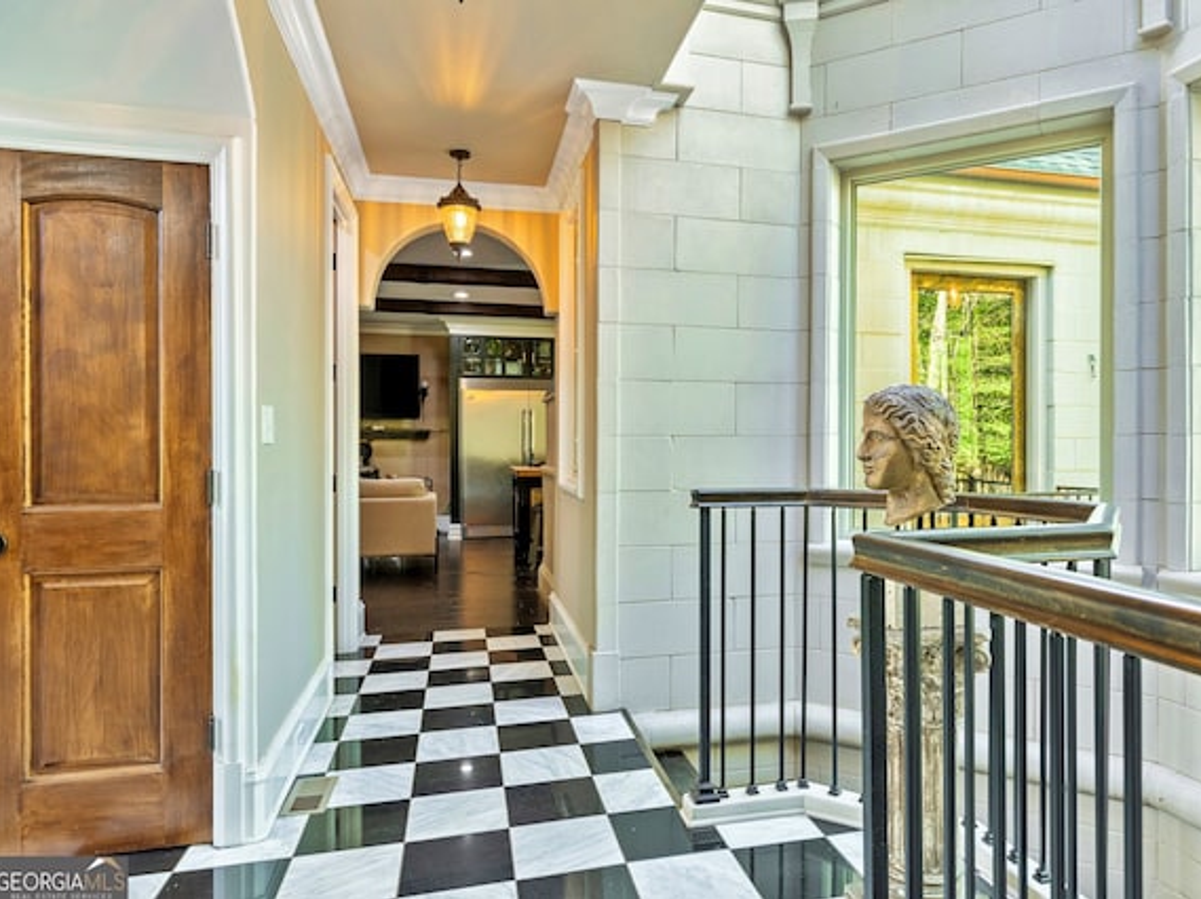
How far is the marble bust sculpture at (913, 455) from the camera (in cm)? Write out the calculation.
Opposite edges: (905, 383), (905, 524)
True size ≈ 33.7 cm
Size in pixels = 524 - 383 = 141 px
Focal length ≈ 730 px
Depth = focal length * true size / size in pixels = 730 * 33.7 / 141 = 174.5 cm
